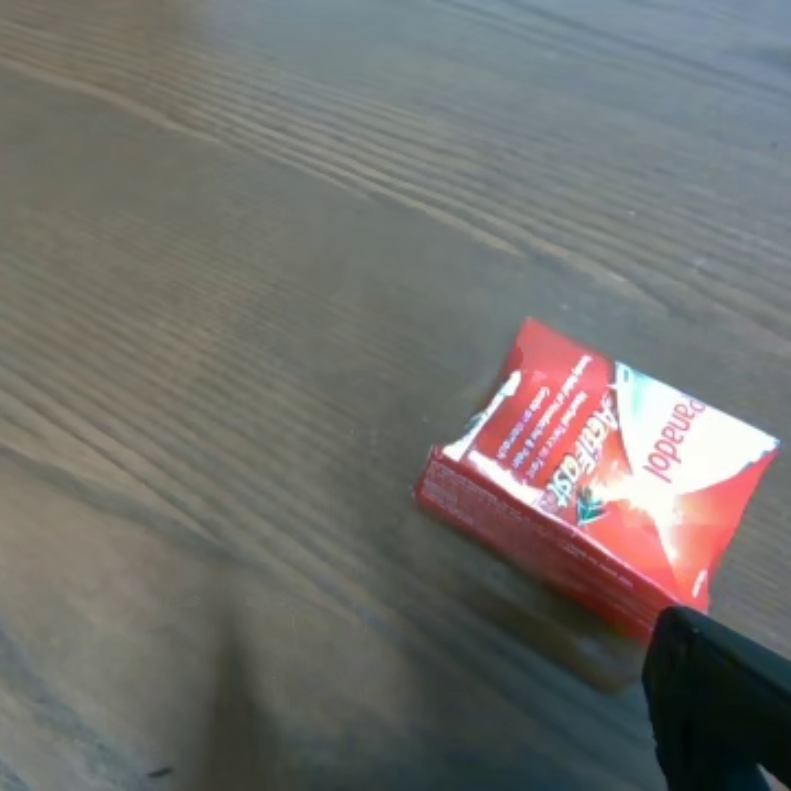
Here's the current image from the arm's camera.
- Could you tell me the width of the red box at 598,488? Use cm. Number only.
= 7.5
